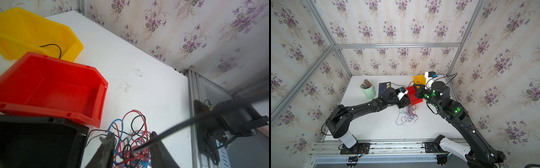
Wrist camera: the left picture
What distance separates pixel (163,157) from the camera? Roughly is fine.
63 mm.
From this vantage point, how far off is pixel (191,35)? Roughly is fine.
482 mm.
Estimate how far pixel (163,157) lies from pixel (117,26) in the physical scene. Roughly is fine.
641 mm.
Depth-wise, pixel (117,26) or pixel (124,127): which comes first?
Pixel (124,127).
Where along the depth axis is pixel (44,65), counting from the camera? Roughly is fine.
214 mm.
I want to know how far pixel (124,127) is from pixel (191,35). Roughly is fine.
521 mm.
what is distance of pixel (194,138) to the camera
Roughly is fine.
317 mm.
how far between pixel (194,138) and pixel (44,65)
Roughly is fine.
471 mm.
